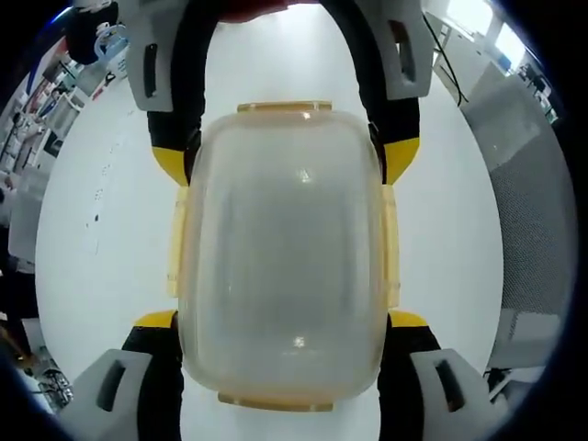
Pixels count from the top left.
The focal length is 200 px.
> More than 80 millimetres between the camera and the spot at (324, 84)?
Yes.
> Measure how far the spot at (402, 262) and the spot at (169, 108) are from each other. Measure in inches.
About 7.8 inches.
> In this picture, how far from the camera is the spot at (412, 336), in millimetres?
About 67 millimetres.
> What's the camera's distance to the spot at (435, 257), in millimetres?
About 148 millimetres.
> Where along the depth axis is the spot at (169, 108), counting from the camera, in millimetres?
About 65 millimetres.
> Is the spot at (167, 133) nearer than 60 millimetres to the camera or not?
No.
